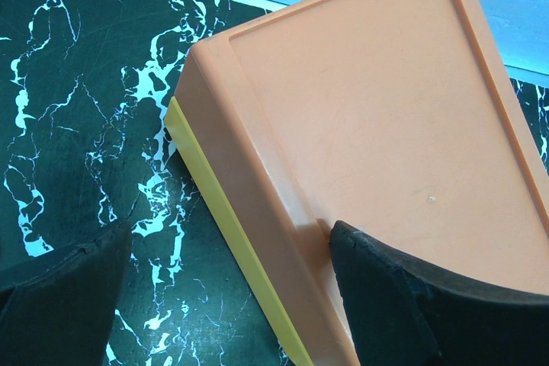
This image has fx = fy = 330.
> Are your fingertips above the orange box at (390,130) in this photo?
no
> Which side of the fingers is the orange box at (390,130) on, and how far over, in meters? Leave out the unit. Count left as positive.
-0.080
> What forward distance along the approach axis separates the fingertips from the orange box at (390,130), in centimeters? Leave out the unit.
4.4
